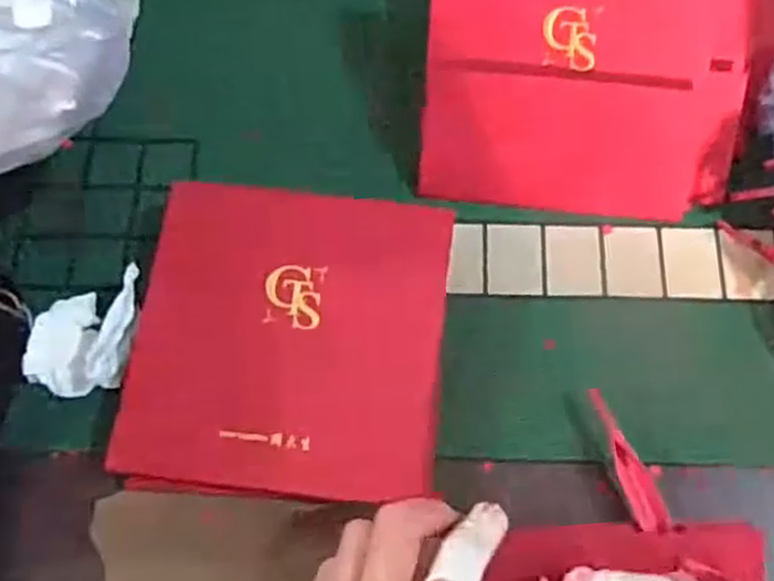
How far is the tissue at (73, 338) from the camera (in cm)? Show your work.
Edges: (134, 263), (27, 380)
Actual size ≈ 7.7 cm
Apparent size = sqrt((134 - 27)^2 + (380 - 263)^2) = 159 px
Focal length ≈ 810 px
Depth = focal length * actual size / apparent size = 810 * 7.7 / 159 = 39.2 cm
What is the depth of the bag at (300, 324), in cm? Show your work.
Edges: (133, 339), (439, 367)
Actual size ≈ 14.5 cm
Apparent size = sqrt((439 - 133)^2 + (367 - 339)^2) = 307 px
Depth = focal length * actual size / apparent size = 810 * 14.5 / 307 = 38.3 cm
